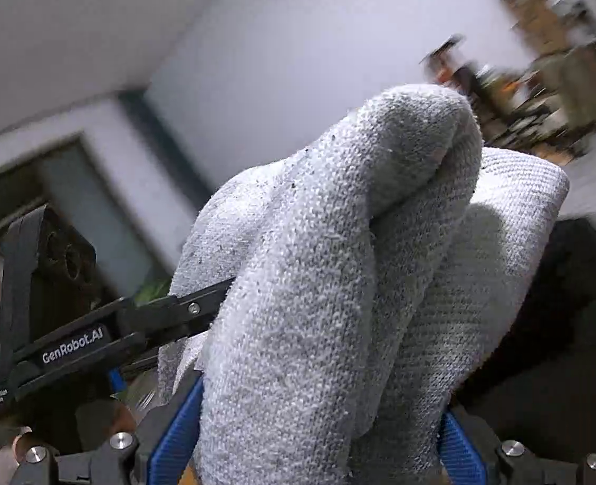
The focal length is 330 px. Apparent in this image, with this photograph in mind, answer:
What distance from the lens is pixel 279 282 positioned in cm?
8.3

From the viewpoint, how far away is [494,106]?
5.183 feet

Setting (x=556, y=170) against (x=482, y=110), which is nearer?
(x=556, y=170)

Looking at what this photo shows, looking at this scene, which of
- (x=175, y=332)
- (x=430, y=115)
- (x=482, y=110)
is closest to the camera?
(x=430, y=115)

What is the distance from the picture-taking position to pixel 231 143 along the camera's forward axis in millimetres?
2906

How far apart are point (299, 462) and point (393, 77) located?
266.5 centimetres

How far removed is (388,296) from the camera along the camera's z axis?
0.294 feet

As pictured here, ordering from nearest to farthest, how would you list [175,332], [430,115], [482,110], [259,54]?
[430,115]
[175,332]
[482,110]
[259,54]

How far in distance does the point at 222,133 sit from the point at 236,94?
404mm

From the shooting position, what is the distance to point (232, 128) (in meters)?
2.838

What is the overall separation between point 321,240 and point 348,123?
3.5cm

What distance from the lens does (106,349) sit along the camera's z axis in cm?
9.0

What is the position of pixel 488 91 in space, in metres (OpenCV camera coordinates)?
(1.117, -0.960, 1.544)

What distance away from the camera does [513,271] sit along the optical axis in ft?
0.296

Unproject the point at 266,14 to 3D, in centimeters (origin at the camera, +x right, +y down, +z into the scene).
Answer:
(-30.1, -199.4, 226.9)

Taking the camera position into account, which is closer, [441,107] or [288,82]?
[441,107]

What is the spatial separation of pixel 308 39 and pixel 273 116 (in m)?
0.754

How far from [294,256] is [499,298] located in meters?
0.069

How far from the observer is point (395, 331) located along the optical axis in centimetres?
8.9

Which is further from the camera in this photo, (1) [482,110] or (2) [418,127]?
(1) [482,110]

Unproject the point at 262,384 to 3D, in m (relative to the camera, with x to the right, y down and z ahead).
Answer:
(-0.010, 0.038, 0.082)

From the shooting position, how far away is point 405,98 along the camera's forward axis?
8.1cm
